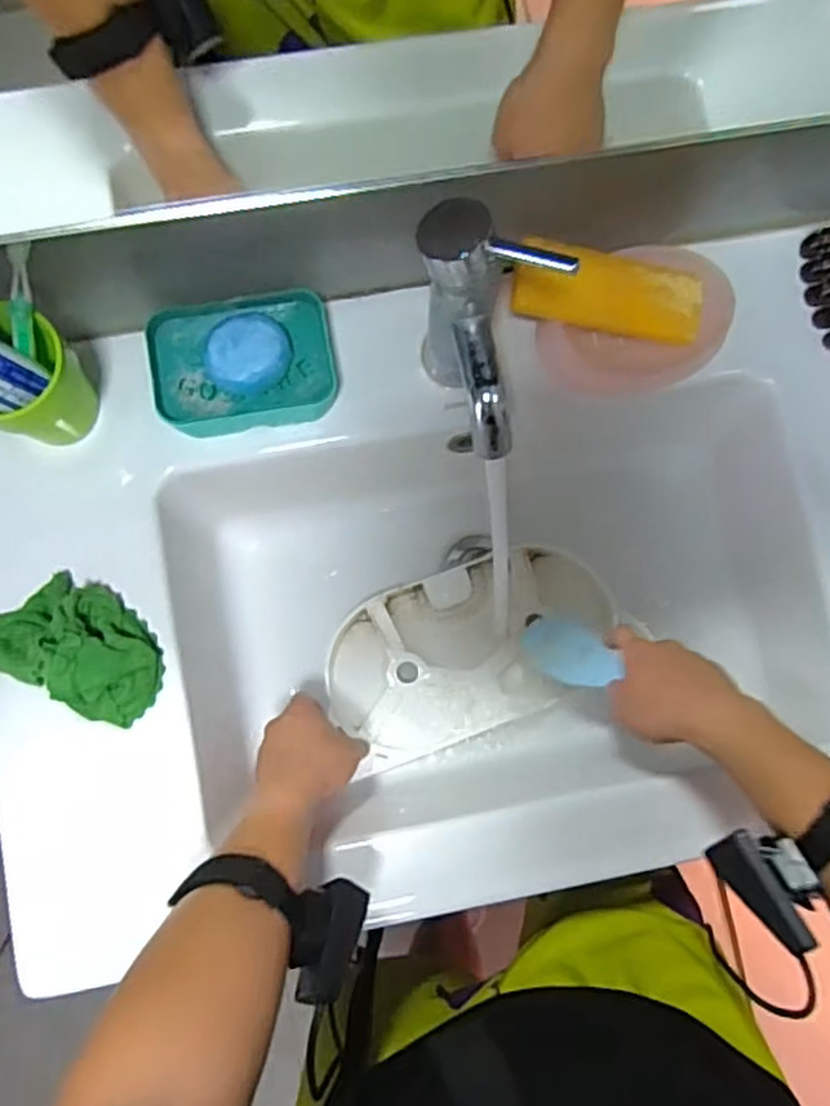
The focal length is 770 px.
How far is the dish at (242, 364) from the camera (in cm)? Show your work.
Opposite edges: (151, 380), (334, 352)
True size ~ 14.3 cm
Size in the image = sqrt((334 - 151)**2 + (380 - 352)**2) = 185 px
Depth = focal length * true size / size in the image = 770 * 14.3 / 185 = 59.5 cm
